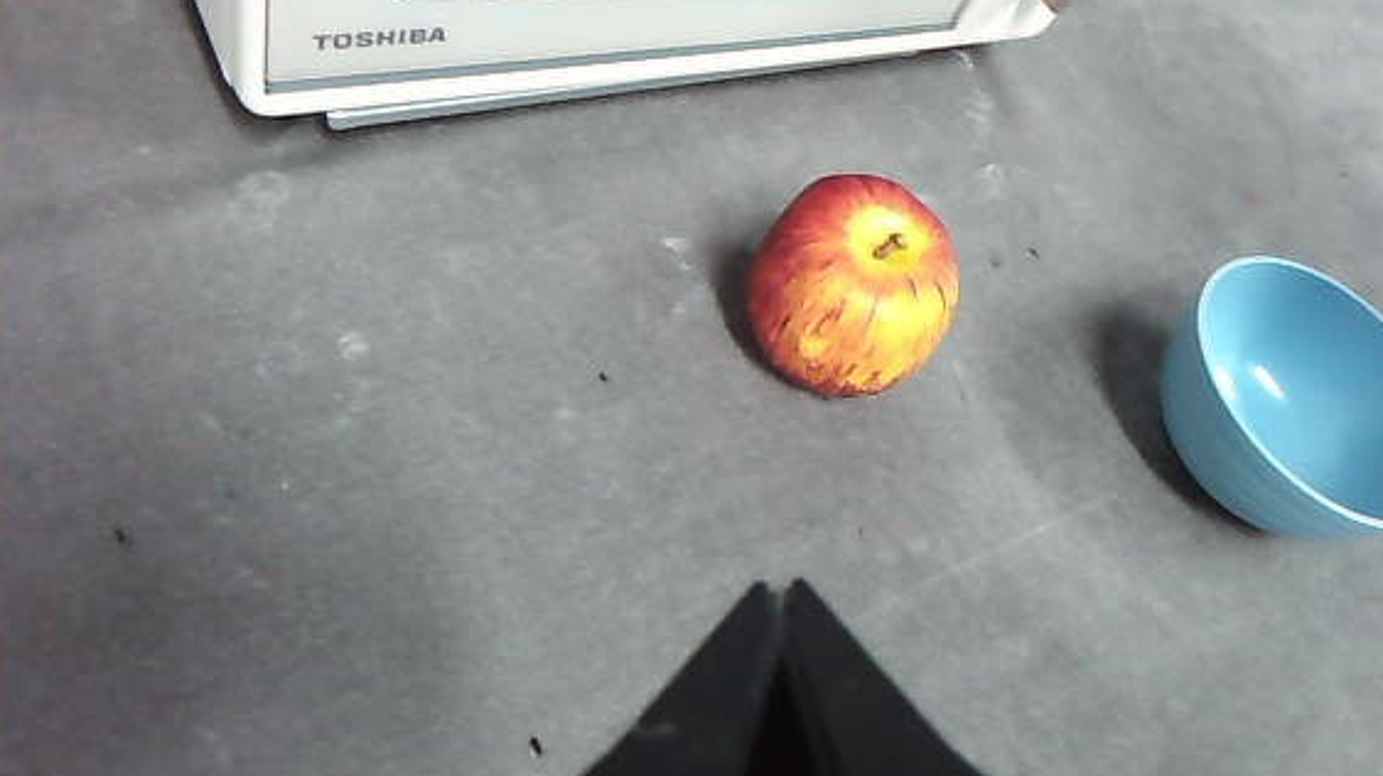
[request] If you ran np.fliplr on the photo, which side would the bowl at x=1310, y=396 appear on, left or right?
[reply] left
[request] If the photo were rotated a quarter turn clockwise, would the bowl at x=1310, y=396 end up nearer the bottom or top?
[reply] bottom
